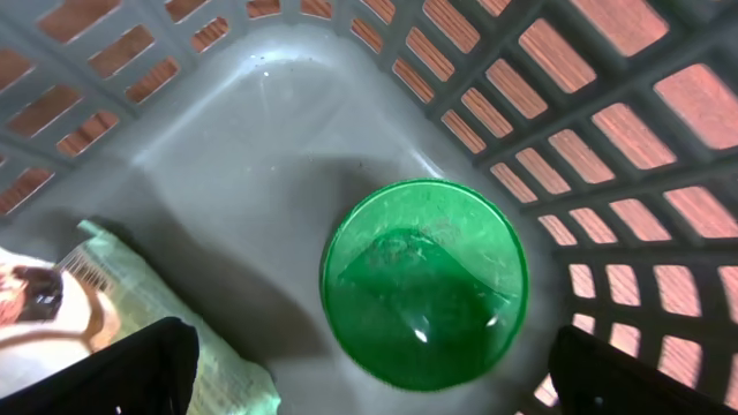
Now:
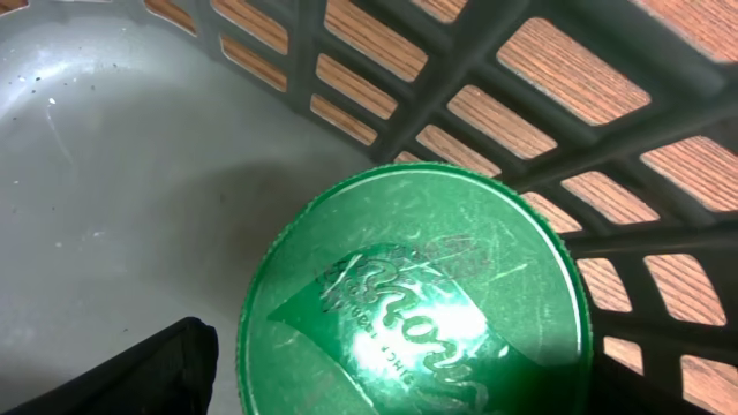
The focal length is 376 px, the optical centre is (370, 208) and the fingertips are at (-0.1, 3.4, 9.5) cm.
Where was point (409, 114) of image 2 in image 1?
[518, 139]
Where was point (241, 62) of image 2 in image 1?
[403, 77]
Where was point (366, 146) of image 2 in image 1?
[472, 154]
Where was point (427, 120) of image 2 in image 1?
[529, 145]
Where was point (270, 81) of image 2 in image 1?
[420, 94]
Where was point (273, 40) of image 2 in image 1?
[440, 72]
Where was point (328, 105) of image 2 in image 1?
[456, 119]
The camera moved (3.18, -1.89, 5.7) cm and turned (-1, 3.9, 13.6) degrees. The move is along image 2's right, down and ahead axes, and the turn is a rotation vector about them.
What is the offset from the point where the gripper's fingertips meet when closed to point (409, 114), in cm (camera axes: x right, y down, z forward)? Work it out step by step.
In image 1: (518, 139)
Lens distortion: small
With the camera's turn undone = (518, 139) rotated by (1, -3.9, -13.6) degrees = (469, 105)
Disparity in x = 469 - 409 = 60 px
Pixels from centre = 469 - 370 = 99 px
Depth = (focal length * move right - pixels from centre * move ahead) / disparity = (376 * 3.18 - 99 * 5.7) / 60 = (1195.68 - 564.3) / 60 = 631.38 / 60 = 10.5 cm
Right of the camera = (x - centre x) * depth / focal length = (409 - 370) * 10.5 / 376 = 1.1 cm
Down from the camera = (y - centre y) * depth / focal length = (114 - 208) * 10.5 / 376 = -2.6 cm
From the fingertips = (right, down, depth) - fingertips = (1.1, -2.6, 10.5) - (-0.1, 3.4, 9.5) = (1.2, -6.0, 1.0) cm
Between the fingers? no
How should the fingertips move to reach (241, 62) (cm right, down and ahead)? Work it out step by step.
In image 1: (403, 77)
Lens distortion: small
With the camera's turn undone = (403, 77) rotated by (1, -3.9, -13.6) degrees = (345, 69)
Disparity in x = 345 - 241 = 104 px
Pixels from centre = 345 - 370 = -25 px
Depth = (focal length * move right - pixels from centre * move ahead) / disparity = (376 * 3.18 - (-25) * 5.7) / 104 = (1195.68 - (-142.5)) / 104 = 1338.18 / 104 = 12.9 cm
Right of the camera = (x - centre x) * depth / focal length = (241 - 370) * 12.9 / 376 = -4.4 cm
Down from the camera = (y - centre y) * depth / focal length = (62 - 208) * 12.9 / 376 = -5.0 cm
From the fingertips = (right, down, depth) - fingertips = (-4.4, -5.0, 12.9) - (-0.1, 3.4, 9.5) = (-4.3, -8.4, 3.4) cm
Between the fingers? no
